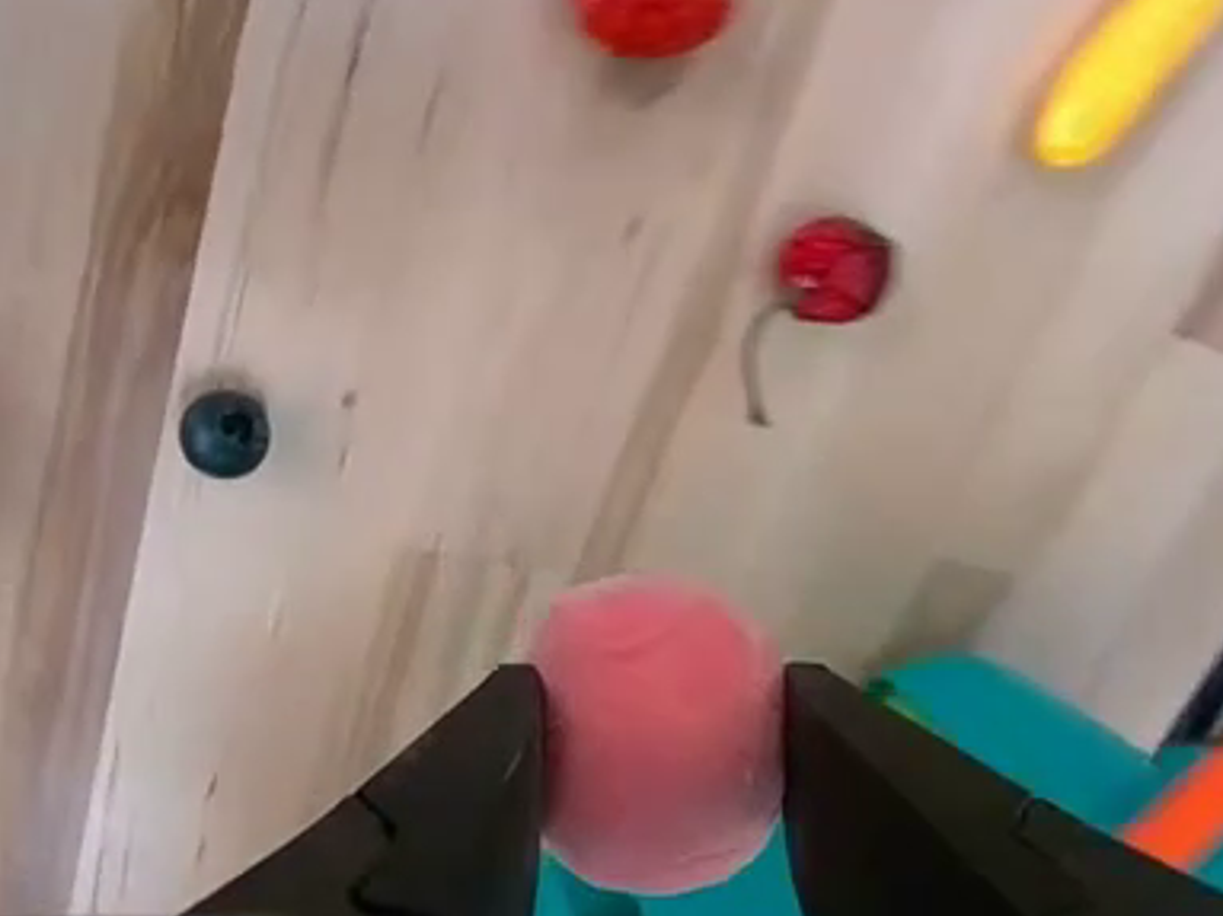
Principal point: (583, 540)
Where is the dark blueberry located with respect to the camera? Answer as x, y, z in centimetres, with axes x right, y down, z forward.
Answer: -6.0, -1.7, 17.6
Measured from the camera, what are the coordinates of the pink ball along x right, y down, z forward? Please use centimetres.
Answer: 0.7, 2.0, 10.0
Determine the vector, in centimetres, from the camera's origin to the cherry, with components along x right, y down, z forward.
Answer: 4.7, -5.2, 19.5
